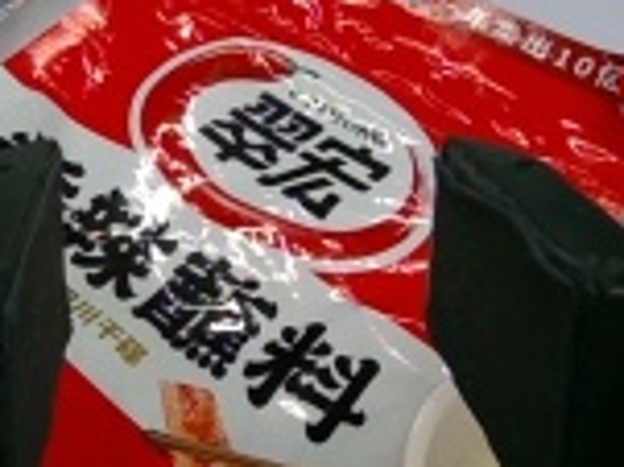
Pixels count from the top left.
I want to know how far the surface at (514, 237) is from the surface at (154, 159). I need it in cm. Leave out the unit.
15.6
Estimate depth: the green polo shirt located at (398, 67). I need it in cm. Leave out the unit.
not in this picture
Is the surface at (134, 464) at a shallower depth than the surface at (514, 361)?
no
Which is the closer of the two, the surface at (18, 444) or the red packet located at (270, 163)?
surface at (18, 444)
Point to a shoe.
no shoe visible
